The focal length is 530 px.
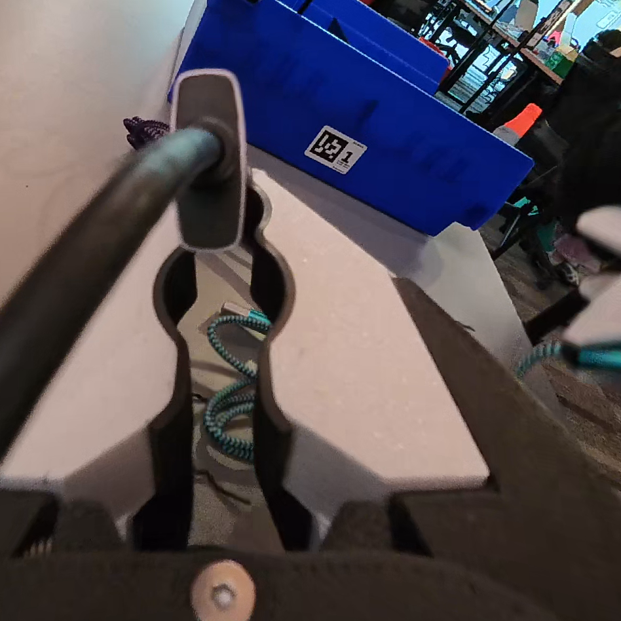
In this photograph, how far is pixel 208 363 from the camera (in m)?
0.236

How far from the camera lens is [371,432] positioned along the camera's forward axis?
0.074 metres

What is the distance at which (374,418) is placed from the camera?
7.5cm

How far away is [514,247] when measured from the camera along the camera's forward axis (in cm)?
315.2

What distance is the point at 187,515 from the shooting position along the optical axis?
0.190 meters

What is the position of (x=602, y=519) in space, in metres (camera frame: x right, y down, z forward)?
(0.031, 0.022, 0.070)

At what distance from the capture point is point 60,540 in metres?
0.058

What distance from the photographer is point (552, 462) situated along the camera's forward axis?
7.4 centimetres

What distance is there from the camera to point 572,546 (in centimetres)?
6.7

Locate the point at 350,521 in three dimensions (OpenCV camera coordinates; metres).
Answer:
(0.003, 0.022, 0.064)

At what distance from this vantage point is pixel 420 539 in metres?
0.065
